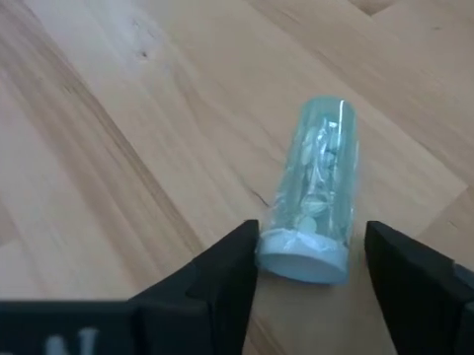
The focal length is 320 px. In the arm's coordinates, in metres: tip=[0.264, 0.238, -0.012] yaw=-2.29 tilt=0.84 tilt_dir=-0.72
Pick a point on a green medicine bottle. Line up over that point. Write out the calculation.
Green medicine bottle: at (315, 187)
Going straight down, the gripper lands at: (317, 231)
Offset right in the picture ≈ -0.002 m
Offset up in the picture ≈ 0.009 m
Picture right, in the arm's axes = (cos(yaw), sin(yaw)) = (cos(-2.29), sin(-2.29)) = (-0.659, -0.752)
Picture up, in the arm's axes = (-sin(yaw), cos(yaw)) = (0.752, -0.659)
Move = offset right × picture right + offset up × picture up = -0.002 × (-0.659, -0.752) + 0.009 × (0.752, -0.659) = (0.008, -0.004) m
Goal = tip + move = (0.264, 0.238) + (0.008, -0.004) = (0.272, 0.234) m
Distance to move = √(0.008² + (-0.004)²) = 0.009 m
Already lined up (within 0.02 m)? 0.009 < 0.02, so yes
